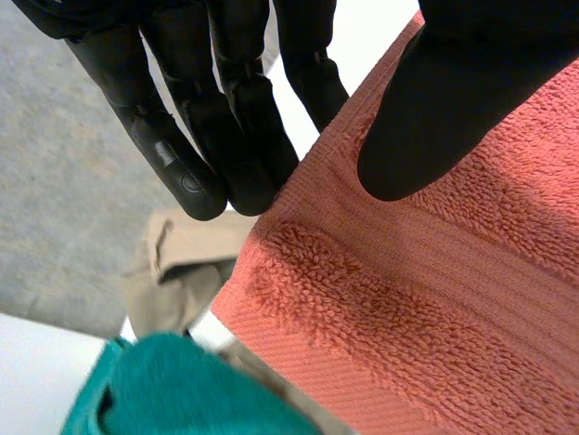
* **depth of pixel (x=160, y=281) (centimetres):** 30.7
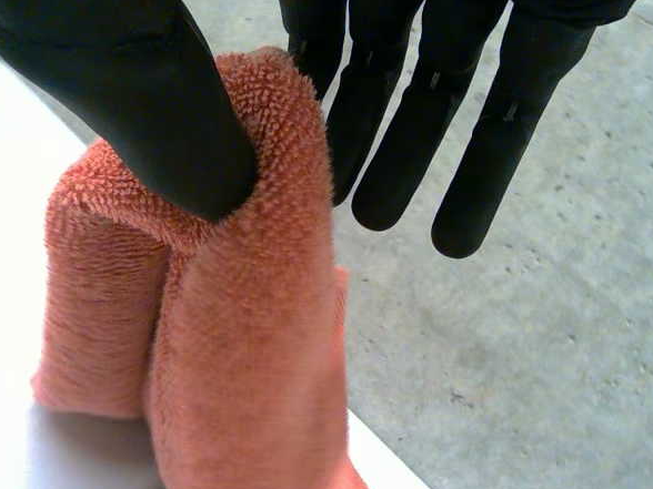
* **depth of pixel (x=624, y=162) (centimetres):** 47.3
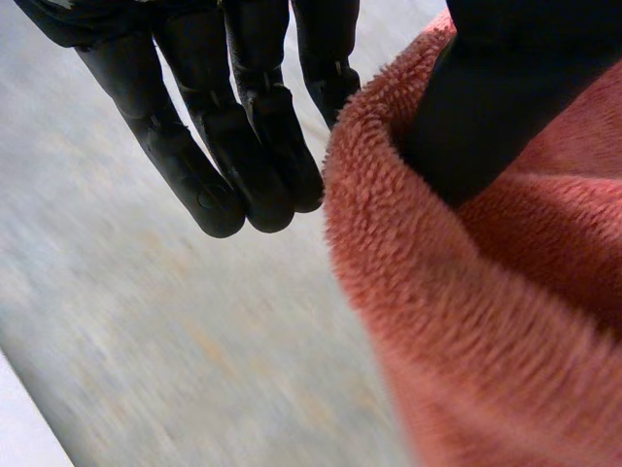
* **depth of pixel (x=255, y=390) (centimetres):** 49.2
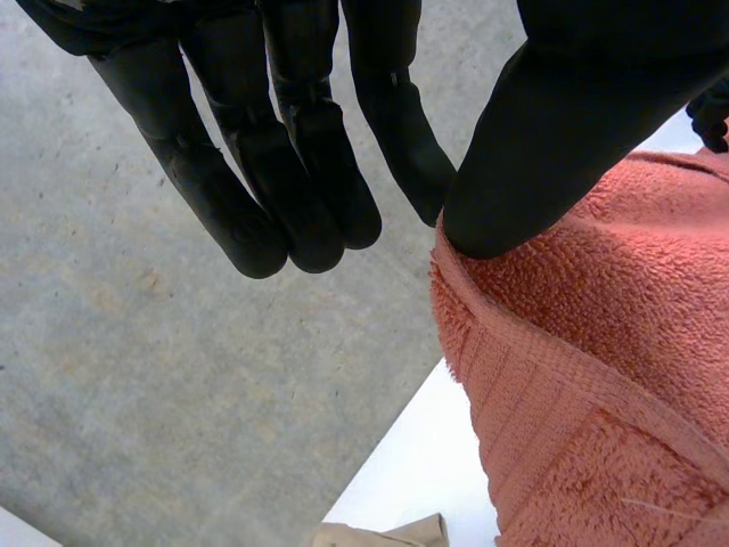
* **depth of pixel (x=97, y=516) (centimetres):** 58.4
